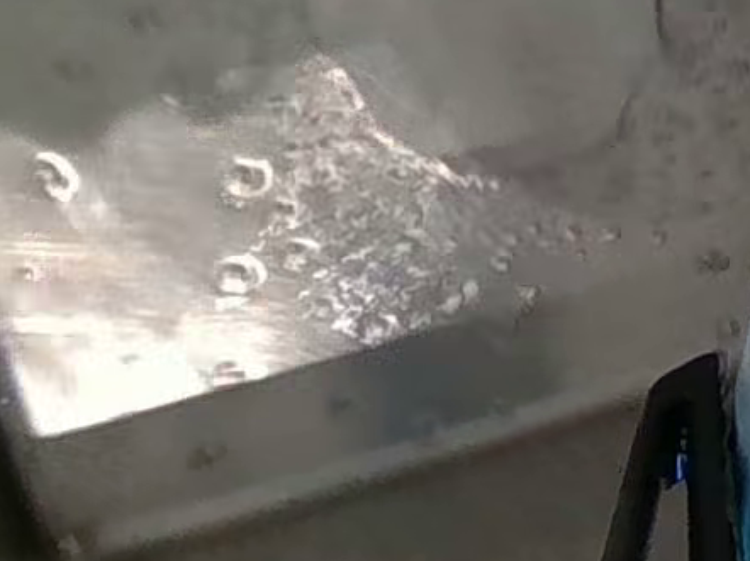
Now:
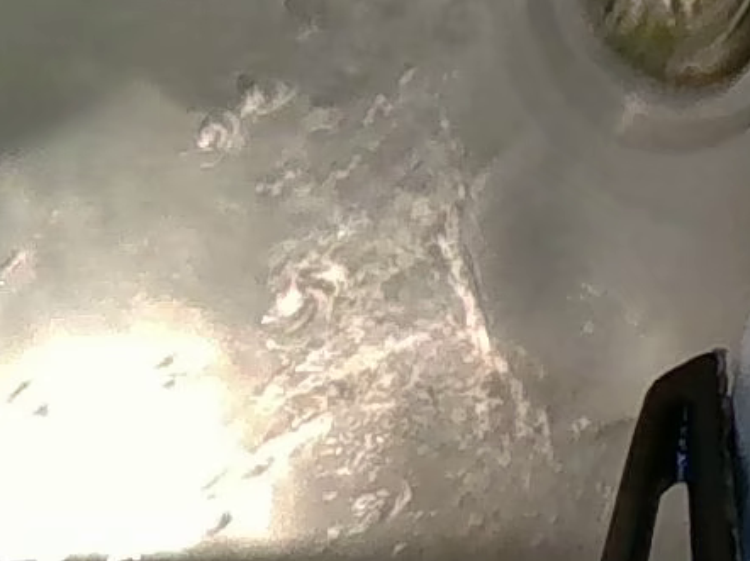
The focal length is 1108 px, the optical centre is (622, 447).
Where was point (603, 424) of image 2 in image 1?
[531, 183]
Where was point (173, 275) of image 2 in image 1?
[110, 148]
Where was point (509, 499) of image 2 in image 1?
[468, 271]
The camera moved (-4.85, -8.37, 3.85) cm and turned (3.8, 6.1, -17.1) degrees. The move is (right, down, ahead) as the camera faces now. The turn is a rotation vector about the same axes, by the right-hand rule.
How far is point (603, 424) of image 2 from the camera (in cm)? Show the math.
Same point in image 1: (531, 183)
Lens distortion: small
Corrected for the turn = (531, 183) rotated by (-3.8, -6.1, 17.1) degrees = (486, 224)
Disparity in y = 224 - 424 = -200 px
Pixels from centre = 224 - 447 = -223 px
Depth = (focal length * move down - pixels from centre * move ahead) / disparity = (1108 * (-8.37) - (-223) * 3.85) / (-200) = (-9273.96 - (-858.55)) / (-200) = -8415.41 / (-200) = 42.1 cm
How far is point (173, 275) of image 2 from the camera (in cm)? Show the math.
Same point in image 1: (110, 148)
Lens distortion: small
Corrected for the turn = (110, 148) rotated by (-3.8, -6.1, 17.1) degrees = (79, 53)
Disparity in y = 53 - 275 = -222 px
Pixels from centre = 53 - 447 = -394 px
Depth = (focal length * move down - pixels from centre * move ahead) / disparity = (1108 * (-8.37) - (-394) * 3.85) / (-222) = (-9273.96 - (-1516.9)) / (-222) = -7757.06 / (-222) = 34.9 cm
